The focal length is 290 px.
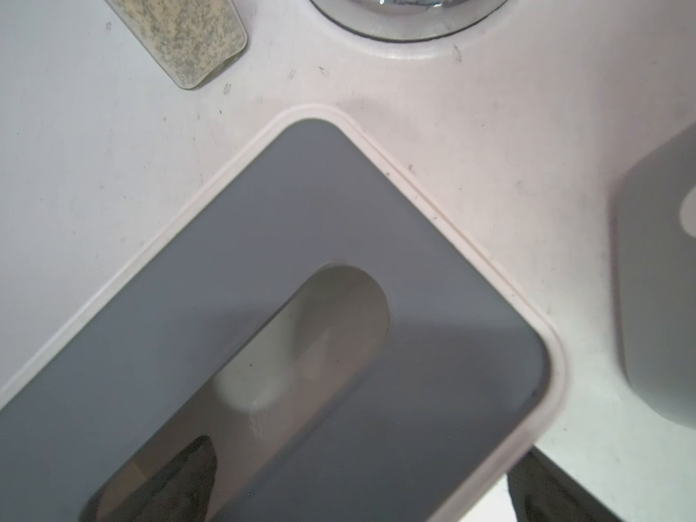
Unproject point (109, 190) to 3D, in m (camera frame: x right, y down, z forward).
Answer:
(-0.160, -0.043, 0.194)

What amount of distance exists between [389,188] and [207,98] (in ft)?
0.548

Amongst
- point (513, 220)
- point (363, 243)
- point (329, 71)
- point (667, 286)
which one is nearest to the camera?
point (363, 243)

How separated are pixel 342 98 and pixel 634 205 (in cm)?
16.0

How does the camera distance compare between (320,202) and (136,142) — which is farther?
(136,142)

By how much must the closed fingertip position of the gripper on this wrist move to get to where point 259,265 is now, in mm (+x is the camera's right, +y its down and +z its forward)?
(-27, -53, 3)

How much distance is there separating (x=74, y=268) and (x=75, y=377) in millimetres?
132

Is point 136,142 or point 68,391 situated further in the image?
point 136,142

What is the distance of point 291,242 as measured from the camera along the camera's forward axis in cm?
9.7

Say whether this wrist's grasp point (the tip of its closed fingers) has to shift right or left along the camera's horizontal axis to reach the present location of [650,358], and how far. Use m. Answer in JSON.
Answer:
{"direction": "right", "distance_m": 0.132}

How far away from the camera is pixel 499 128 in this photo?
0.171m

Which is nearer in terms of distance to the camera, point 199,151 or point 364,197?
point 364,197

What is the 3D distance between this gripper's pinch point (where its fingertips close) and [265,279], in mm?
55

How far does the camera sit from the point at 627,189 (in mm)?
151

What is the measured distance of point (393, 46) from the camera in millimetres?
186

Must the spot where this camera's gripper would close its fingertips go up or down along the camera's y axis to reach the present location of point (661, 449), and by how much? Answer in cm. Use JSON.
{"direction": "down", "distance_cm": 2.8}

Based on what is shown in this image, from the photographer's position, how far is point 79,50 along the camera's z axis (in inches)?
8.47

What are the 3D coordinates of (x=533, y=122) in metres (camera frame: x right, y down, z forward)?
(0.104, -0.072, 0.170)

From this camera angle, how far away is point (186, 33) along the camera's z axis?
16.1cm

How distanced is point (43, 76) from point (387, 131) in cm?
25.5

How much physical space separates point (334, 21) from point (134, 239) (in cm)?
18.2

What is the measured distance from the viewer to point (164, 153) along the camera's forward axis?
0.194m

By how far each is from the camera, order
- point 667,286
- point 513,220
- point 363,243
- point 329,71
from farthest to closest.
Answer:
point 329,71 → point 513,220 → point 667,286 → point 363,243

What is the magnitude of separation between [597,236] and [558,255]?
0.071ft

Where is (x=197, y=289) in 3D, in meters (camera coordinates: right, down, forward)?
(-0.050, 0.009, 0.096)

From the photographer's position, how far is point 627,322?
0.140m

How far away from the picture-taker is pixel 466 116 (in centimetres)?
17.4
